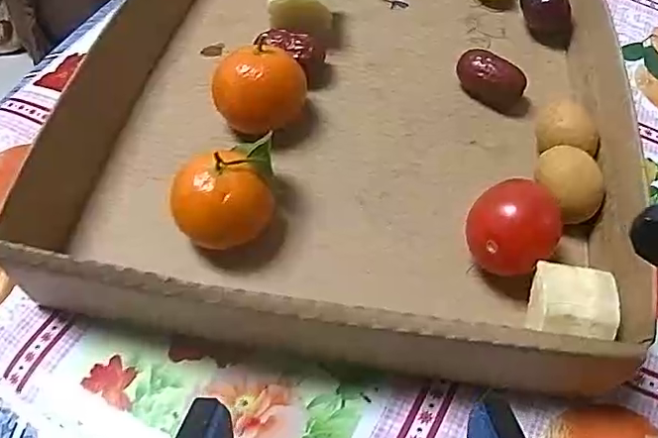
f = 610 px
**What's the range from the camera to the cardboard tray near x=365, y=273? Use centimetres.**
20.6 centimetres.

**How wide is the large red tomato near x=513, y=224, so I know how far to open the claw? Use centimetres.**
3.2 centimetres.

